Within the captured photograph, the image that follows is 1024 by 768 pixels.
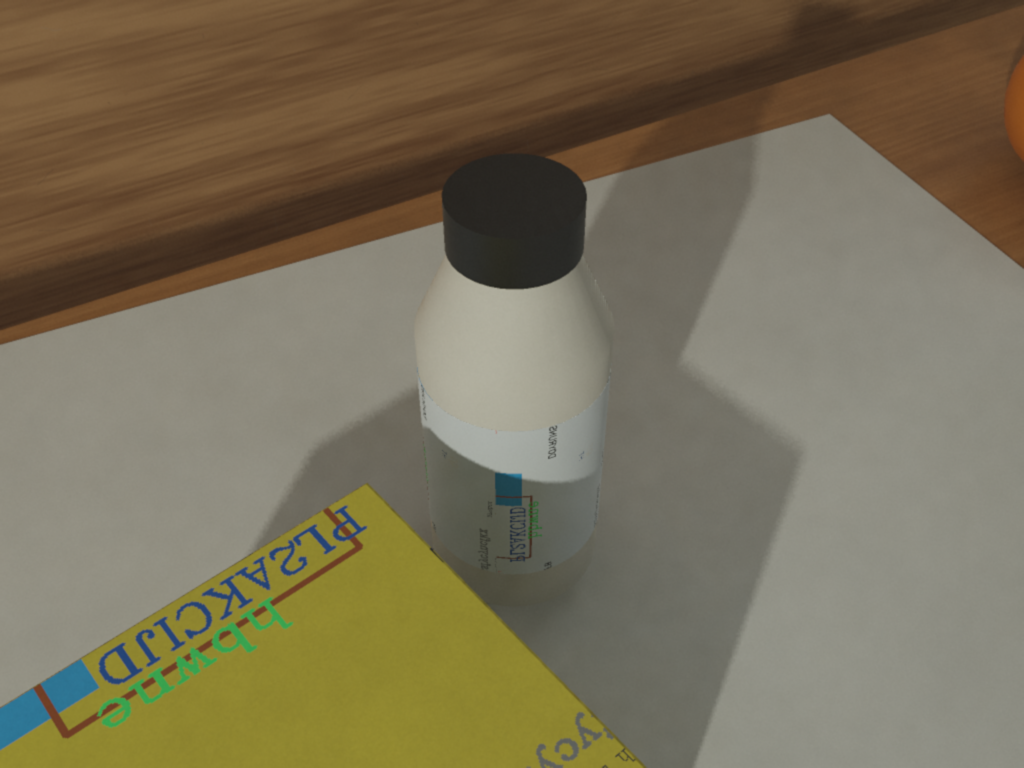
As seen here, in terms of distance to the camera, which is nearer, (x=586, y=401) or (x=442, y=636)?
(x=442, y=636)

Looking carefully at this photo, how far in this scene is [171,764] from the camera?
0.185 metres

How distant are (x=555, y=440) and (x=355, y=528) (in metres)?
0.052

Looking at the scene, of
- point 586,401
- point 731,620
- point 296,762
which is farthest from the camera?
point 731,620

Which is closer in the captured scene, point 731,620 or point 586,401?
point 586,401

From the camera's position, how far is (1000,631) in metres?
0.287

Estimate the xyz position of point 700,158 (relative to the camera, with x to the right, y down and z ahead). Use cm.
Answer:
(7.6, -9.1, 44.1)

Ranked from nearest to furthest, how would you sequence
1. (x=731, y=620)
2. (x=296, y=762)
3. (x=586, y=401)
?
(x=296, y=762) → (x=586, y=401) → (x=731, y=620)

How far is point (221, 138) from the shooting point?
0.684m

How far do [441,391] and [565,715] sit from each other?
3.18 inches

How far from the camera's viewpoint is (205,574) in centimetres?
30.0

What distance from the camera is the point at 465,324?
232 mm

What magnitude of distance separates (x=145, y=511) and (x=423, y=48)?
47.8cm

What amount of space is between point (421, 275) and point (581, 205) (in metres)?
0.174

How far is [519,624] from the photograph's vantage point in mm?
289

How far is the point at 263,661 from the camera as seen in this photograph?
0.199 meters

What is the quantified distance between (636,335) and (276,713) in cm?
20.8

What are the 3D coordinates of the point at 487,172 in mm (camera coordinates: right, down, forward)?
(-5, -45, 231)

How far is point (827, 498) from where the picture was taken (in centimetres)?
31.8

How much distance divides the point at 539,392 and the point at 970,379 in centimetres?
18.4

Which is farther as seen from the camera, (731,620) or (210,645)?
(731,620)

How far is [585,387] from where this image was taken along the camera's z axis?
24.2 centimetres

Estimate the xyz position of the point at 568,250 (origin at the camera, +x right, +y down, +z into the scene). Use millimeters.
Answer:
(12, -27, 223)
